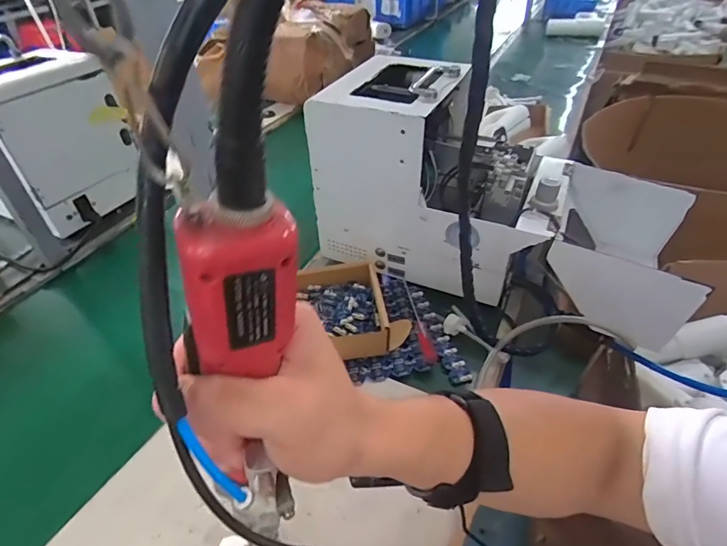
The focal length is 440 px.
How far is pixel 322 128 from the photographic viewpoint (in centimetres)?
58.9

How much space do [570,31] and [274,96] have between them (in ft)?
5.283

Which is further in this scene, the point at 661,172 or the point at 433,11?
the point at 433,11

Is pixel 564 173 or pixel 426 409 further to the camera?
pixel 564 173

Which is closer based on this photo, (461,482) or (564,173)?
(461,482)

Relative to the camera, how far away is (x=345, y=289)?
657 millimetres

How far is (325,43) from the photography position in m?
1.209

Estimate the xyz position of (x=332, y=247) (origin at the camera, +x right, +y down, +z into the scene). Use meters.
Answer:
(-0.051, -0.042, 0.717)

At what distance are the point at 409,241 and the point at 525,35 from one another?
176.8cm

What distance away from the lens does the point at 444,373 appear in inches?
22.65

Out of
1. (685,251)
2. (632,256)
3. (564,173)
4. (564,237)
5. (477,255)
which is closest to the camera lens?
(564,237)

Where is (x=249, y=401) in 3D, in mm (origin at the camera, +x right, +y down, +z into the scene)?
(-44, 50, 171)

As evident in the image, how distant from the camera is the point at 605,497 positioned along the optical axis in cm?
31.4

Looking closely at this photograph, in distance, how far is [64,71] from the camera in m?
0.716

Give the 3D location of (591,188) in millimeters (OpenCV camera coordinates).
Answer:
(362, -134, 700)

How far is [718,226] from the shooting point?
3.495ft

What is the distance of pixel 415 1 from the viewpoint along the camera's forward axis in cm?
197.6

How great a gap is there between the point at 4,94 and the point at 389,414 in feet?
2.601

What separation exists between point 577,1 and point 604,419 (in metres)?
2.607

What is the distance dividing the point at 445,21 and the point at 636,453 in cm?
254.8

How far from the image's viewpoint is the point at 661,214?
2.262 ft

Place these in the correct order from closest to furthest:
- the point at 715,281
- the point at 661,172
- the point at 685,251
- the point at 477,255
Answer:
the point at 477,255 → the point at 715,281 → the point at 685,251 → the point at 661,172

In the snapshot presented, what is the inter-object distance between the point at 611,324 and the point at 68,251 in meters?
0.899
